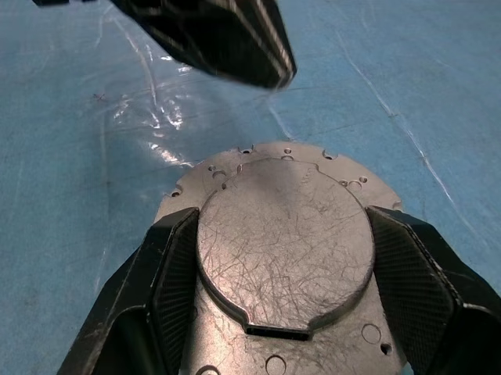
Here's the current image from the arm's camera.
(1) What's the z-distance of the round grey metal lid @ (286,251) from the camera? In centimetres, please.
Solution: Roughly 8.8 centimetres.
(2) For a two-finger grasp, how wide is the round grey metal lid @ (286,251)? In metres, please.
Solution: Maybe 0.055 metres.
